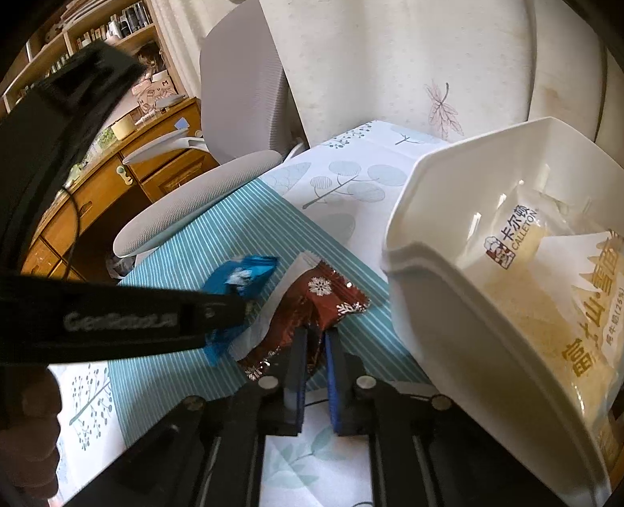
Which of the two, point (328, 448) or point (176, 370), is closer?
point (328, 448)

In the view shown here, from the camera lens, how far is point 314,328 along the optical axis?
11.9 centimetres

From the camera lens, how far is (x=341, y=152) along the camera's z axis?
0.871 ft

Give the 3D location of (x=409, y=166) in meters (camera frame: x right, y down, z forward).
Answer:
(0.098, -0.090, 0.227)

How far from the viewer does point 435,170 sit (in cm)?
8.1

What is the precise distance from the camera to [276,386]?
7.4 centimetres

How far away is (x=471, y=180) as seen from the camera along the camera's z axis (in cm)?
9.5

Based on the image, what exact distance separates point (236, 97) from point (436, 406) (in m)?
0.539

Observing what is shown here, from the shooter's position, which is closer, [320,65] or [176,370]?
[176,370]

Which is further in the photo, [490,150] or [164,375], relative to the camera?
[164,375]

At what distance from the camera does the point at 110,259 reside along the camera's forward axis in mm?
1013

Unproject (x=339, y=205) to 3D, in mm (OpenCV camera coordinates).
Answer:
(23, -41, 206)

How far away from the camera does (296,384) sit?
0.078 metres

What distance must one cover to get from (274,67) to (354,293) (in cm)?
34.6

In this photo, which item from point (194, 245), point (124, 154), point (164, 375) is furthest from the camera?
point (124, 154)

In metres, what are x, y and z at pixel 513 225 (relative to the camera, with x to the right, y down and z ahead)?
(0.099, -0.016, 0.091)

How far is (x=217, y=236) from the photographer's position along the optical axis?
21.5 centimetres

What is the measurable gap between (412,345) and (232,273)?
108 mm

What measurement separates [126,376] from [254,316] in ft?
0.425

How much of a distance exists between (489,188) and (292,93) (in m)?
0.302

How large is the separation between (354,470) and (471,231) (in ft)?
0.477

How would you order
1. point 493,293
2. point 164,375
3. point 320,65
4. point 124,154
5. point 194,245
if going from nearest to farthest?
point 493,293, point 164,375, point 194,245, point 320,65, point 124,154

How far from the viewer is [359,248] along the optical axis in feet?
0.565
